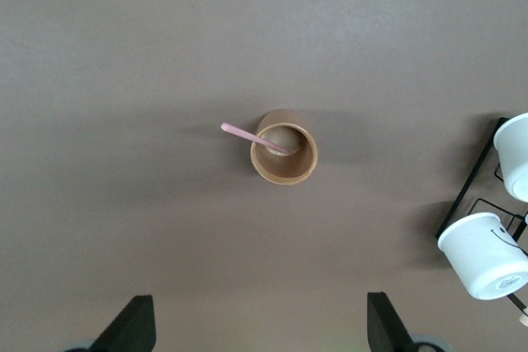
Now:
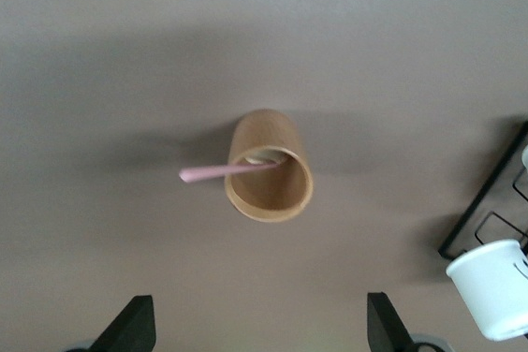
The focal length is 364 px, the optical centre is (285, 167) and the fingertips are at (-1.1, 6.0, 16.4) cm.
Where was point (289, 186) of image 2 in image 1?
[301, 162]
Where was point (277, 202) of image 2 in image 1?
[291, 173]
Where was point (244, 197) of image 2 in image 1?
[265, 167]
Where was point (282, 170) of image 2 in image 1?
[296, 155]
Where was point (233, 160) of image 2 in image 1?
[258, 134]
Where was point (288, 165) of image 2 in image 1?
[301, 150]
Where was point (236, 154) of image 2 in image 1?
[260, 130]
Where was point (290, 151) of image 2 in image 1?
[300, 126]
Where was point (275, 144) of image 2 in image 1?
[290, 122]
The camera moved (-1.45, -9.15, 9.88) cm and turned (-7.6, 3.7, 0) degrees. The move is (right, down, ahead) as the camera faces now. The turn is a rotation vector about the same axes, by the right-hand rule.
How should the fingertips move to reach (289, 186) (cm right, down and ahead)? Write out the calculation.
Match in image 1: (301, 162)
Lens distortion: small
Corrected for the turn = (301, 162) rotated by (7.6, -3.7, 0) degrees = (277, 113)
Disparity in y = 113 - 186 = -73 px
Pixels from centre = 113 - 167 = -54 px
Depth = (focal length * move down - pixels from centre * move ahead) / disparity = (364 * (-9.15) - (-54) * 9.88) / (-73) = (-3330.6 - (-533.52)) / (-73) = -2797.08 / (-73) = 38.3 cm
Right of the camera = (x - centre x) * depth / focal length = (289 - 285) * 38.3 / 364 = 0.4 cm
Down from the camera = (y - centre y) * depth / focal length = (186 - 167) * 38.3 / 364 = 2.0 cm
Offset = (right, down, depth) - fingertips = (0.4, 2.0, 38.3) - (-1.1, 6.0, 16.4) = (1.5, -4.0, 21.9) cm
Between the fingers? no
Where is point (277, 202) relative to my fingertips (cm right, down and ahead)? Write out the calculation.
Match in image 1: (291, 173)
Lens distortion: small
Corrected for the turn = (291, 173) rotated by (7.6, -3.7, 0) degrees = (267, 124)
Disparity in y = 124 - 202 = -78 px
Pixels from centre = 124 - 167 = -43 px
Depth = (focal length * move down - pixels from centre * move ahead) / disparity = (364 * (-9.15) - (-43) * 9.88) / (-78) = (-3330.6 - (-424.84)) / (-78) = -2905.76 / (-78) = 37.3 cm
Right of the camera = (x - centre x) * depth / focal length = (277 - 285) * 37.3 / 364 = -0.8 cm
Down from the camera = (y - centre y) * depth / focal length = (202 - 167) * 37.3 / 364 = 3.6 cm
Offset = (right, down, depth) - fingertips = (-0.8, 3.6, 37.3) - (-1.1, 6.0, 16.4) = (0.3, -2.4, 20.9) cm
Between the fingers? no
